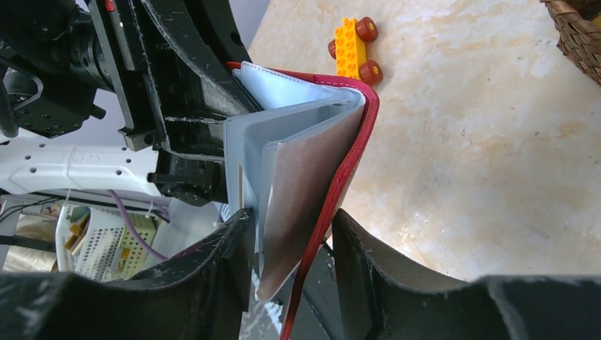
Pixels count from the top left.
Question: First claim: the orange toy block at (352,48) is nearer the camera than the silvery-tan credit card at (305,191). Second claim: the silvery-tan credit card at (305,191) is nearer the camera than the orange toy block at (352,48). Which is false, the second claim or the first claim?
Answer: The first claim

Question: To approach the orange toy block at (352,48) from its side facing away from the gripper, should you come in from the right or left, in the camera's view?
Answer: Right

